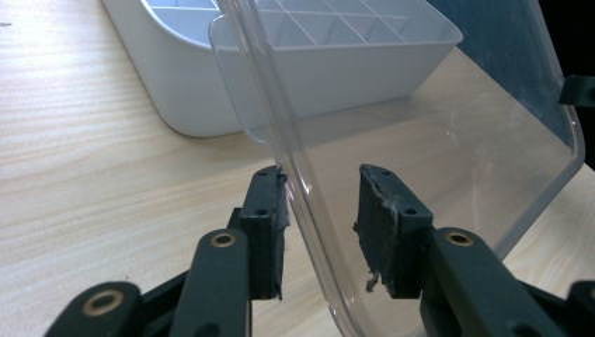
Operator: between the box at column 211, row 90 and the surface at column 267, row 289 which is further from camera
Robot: That would be the box at column 211, row 90.
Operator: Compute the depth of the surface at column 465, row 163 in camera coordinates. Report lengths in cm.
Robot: The depth is 24.3 centimeters.
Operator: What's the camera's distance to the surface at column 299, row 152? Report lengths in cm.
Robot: Its depth is about 10.8 centimeters.
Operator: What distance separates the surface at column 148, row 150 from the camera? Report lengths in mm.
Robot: It's about 198 millimeters away.
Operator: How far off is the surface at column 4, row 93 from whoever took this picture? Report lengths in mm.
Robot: 186 millimeters.
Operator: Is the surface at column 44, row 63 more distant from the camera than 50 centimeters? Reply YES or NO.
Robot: NO
